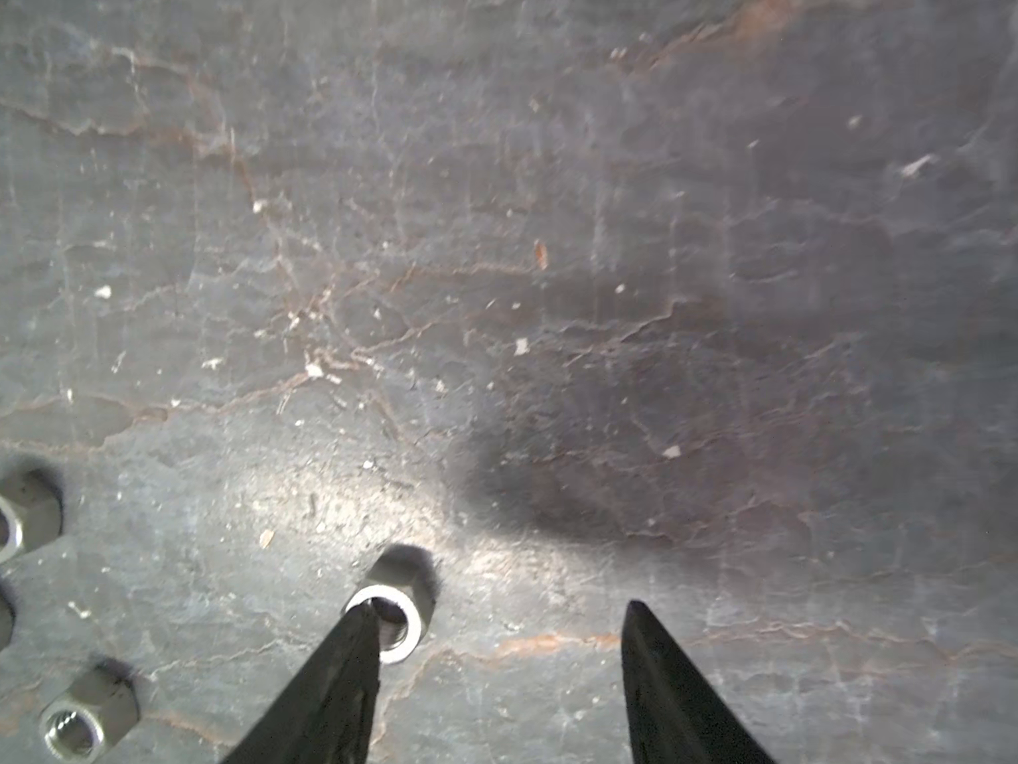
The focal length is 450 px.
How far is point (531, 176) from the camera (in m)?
0.126
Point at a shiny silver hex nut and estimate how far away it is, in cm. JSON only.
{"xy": [88, 717], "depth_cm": 14.4}
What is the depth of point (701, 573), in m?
0.134
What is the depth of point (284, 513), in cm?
14.4
